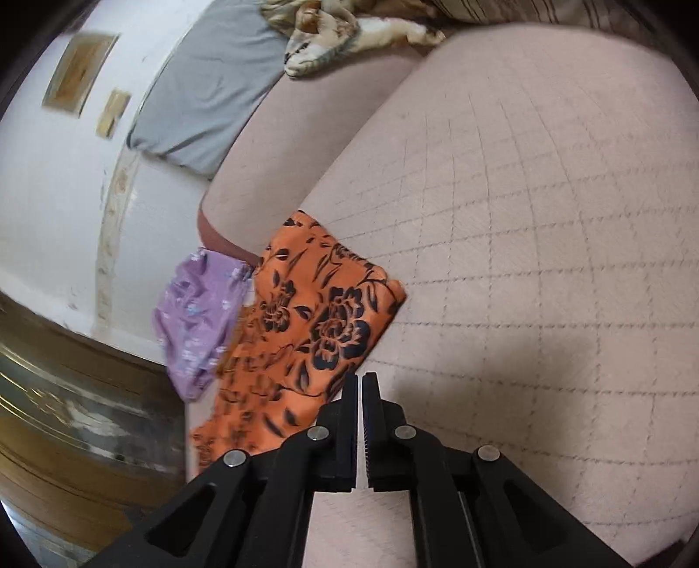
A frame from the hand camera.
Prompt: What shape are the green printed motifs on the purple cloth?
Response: The printed motifs are whitish, not green.

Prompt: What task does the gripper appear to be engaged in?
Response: The gripper appears to be handling or folding fabric items on a quilted surface.

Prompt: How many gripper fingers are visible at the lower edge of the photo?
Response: Two.

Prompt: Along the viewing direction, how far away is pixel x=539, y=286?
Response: About 141 millimeters

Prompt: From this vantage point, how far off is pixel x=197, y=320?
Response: About 593 millimeters

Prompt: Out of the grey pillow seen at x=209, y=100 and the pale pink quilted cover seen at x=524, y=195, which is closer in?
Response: The pale pink quilted cover

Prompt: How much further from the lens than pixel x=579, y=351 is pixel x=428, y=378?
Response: About 74 millimeters

